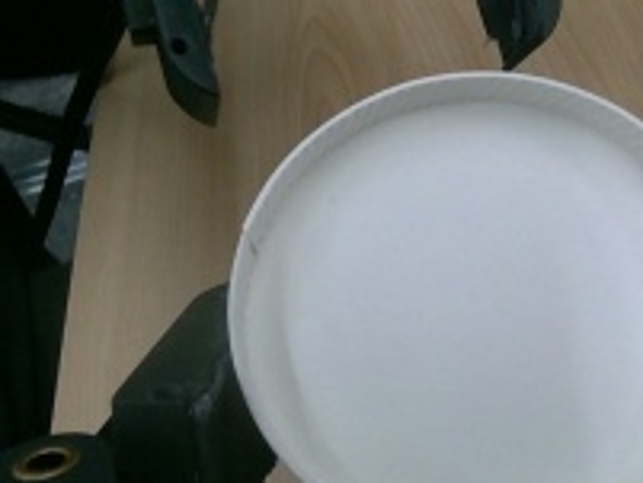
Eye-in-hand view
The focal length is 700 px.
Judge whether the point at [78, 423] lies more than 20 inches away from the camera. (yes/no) no
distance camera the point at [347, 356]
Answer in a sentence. The camera is 3.0 inches from the point at [347, 356].
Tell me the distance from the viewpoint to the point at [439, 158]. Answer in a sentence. The camera is 3.3 inches from the point at [439, 158].
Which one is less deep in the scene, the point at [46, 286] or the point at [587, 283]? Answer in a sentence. It looks like the point at [587, 283] is nearer.
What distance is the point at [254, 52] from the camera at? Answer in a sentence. It's about 15.4 inches away.
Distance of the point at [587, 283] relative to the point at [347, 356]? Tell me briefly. 1.1 inches
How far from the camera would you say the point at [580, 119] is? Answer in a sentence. The point at [580, 119] sits about 3.2 inches away.
